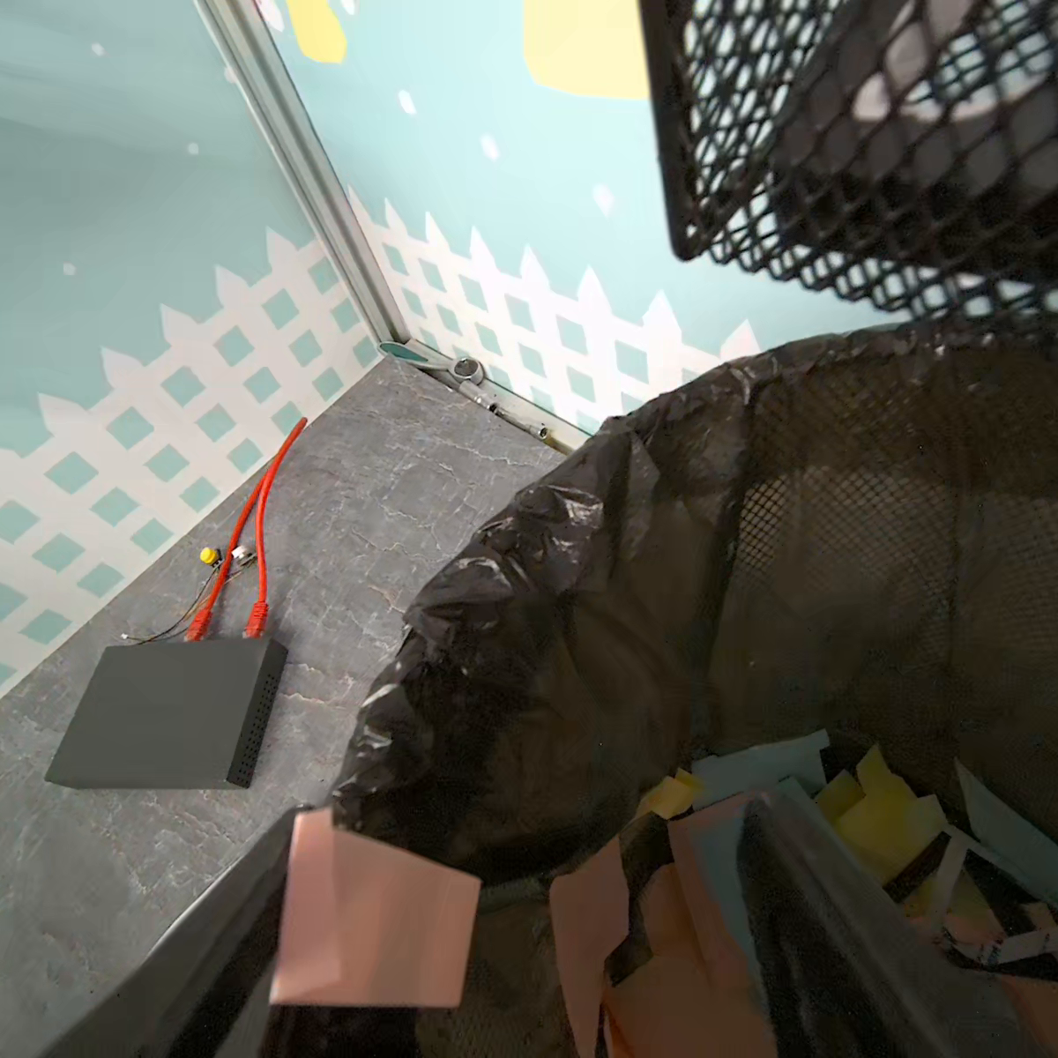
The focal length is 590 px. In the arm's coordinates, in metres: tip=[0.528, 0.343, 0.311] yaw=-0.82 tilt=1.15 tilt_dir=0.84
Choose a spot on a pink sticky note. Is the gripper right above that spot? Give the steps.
Pink sticky note: at (588, 894)
Spot straight below the gripper: (639, 964)
Gap right in the image ~ -0.013 m
Gap up in the image ~ 0.016 m
Image right, in the arm's axes = (cos(yaw), sin(yaw)) = (cos(-0.82), sin(-0.82)) = (0.682, -0.731)
Image up, in the arm's axes = (-sin(yaw), cos(yaw)) = (0.731, 0.682)
Move = gap right * image right + gap up * image up = -0.013 * (0.682, -0.731) + 0.016 * (0.731, 0.682) = (0.003, 0.020) m
New position = tip + move = (0.528, 0.343) + (0.003, 0.020) = (0.531, 0.363) m
Distance to move = sqrt(0.003**2 + 0.020**2) = 0.02022 m
Lined up (within 0.02 m)? 0.02022 >= 0.02, so no
